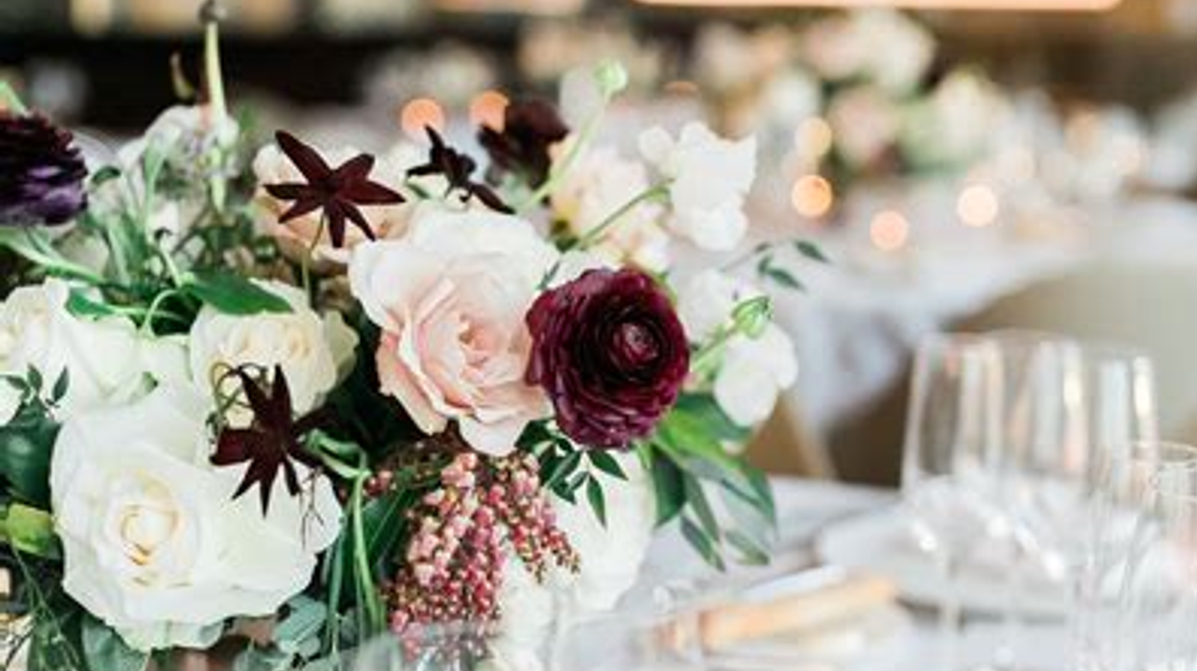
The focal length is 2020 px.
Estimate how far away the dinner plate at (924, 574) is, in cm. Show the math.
Edges: (842, 520), (1058, 618)
Actual size ≈ 18.7 cm
Size in pixels = √((1058 - 842)² + (618 - 520)²) = 237 px
Distance = focal length · actual size / size in pixels = 2020 · 18.7 / 237 = 159.4 cm
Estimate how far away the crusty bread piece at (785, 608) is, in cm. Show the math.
Edges: (699, 637), (895, 589)
Actual size ≈ 14.2 cm
Size in pixels = √((895 - 699)² + (637 - 589)²) = 202 px
Distance = focal length · actual size / size in pixels = 2020 · 14.2 / 202 = 142.0 cm
